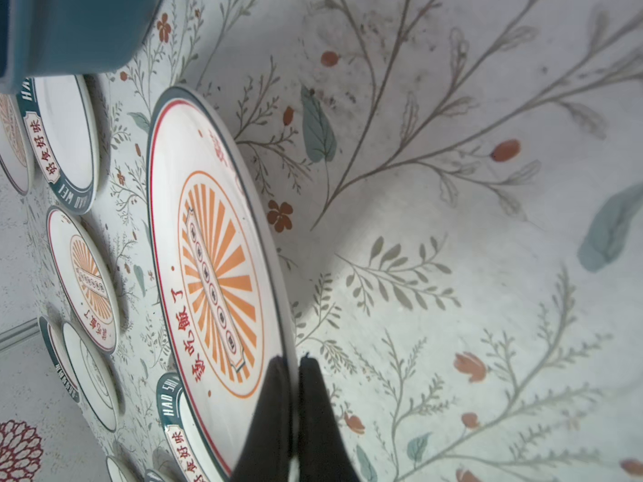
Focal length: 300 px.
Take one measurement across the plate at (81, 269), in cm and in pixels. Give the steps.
Real size ~ 17.4 cm
Edges: (59, 207), (112, 352)
Size in the image = sqrt((112 - 59)**2 + (352 - 207)**2) = 154 px
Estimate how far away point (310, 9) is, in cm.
12.4
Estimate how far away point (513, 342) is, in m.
0.109
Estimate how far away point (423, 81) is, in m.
0.106
